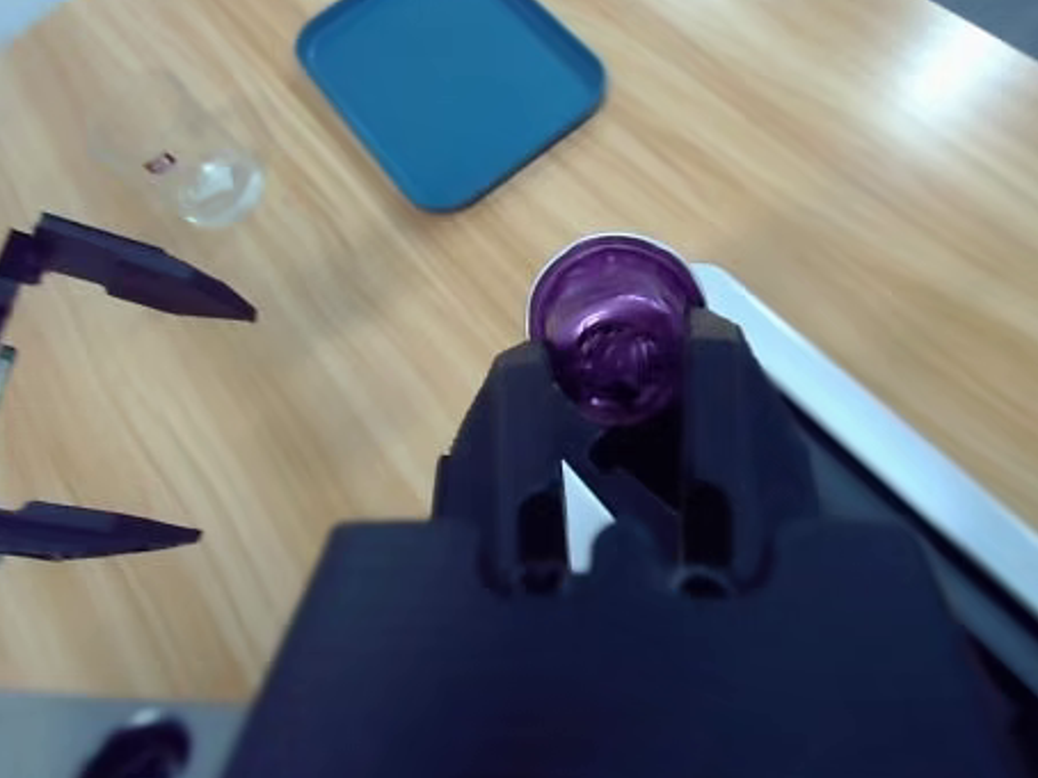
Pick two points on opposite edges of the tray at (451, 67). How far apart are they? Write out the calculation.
True size ≈ 17.0 cm
Edges: (357, 138), (538, 2)
Size in the image = √((538 - 357)² + (138 - 2)²) = 226 px
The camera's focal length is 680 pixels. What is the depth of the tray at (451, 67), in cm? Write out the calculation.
Depth = focal length · true size / size in the image = 680 · 17.0 / 226 = 51.2 cm
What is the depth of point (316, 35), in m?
0.542
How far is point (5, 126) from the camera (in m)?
0.571
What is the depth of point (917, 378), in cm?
37.2
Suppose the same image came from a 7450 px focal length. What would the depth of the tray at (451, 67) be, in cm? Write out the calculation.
Depth = focal length · true size / size in the image = 7450 · 17.0 / 226 = 560.4 cm
